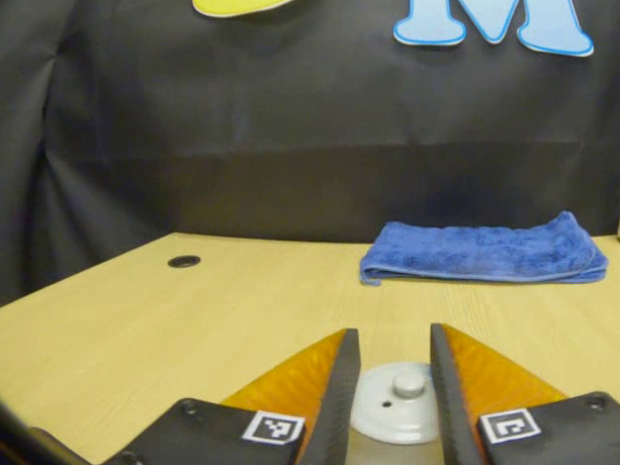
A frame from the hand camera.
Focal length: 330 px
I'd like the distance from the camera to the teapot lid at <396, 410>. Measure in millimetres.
114 millimetres.
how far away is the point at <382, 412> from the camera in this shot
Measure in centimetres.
11.5 centimetres.
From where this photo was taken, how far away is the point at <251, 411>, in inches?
3.4 inches.
